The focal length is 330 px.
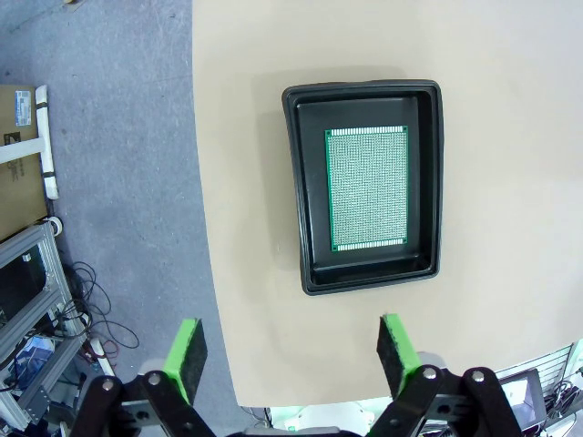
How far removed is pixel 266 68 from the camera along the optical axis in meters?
0.27

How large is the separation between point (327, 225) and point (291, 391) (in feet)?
0.78

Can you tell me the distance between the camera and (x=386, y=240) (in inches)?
12.76

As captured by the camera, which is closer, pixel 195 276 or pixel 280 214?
pixel 280 214

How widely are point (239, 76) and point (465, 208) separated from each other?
0.870 feet

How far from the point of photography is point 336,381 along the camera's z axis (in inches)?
15.44

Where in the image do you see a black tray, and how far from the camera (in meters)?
[308, 228], 0.299 meters

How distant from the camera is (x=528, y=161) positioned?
11.90 inches

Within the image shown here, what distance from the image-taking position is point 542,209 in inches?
12.71

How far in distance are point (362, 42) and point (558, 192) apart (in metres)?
0.31

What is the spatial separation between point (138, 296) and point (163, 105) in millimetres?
838

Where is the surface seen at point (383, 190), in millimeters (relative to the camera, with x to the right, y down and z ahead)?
(88, -31, 307)

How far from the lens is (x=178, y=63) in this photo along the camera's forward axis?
103.7 centimetres

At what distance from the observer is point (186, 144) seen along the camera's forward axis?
1.14 m

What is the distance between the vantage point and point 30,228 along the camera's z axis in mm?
1030

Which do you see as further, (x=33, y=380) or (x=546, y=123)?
(x=33, y=380)

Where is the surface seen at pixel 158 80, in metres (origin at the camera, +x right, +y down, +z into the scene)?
(-0.485, -0.518, 1.054)

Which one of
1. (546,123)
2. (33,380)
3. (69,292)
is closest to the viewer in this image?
(546,123)
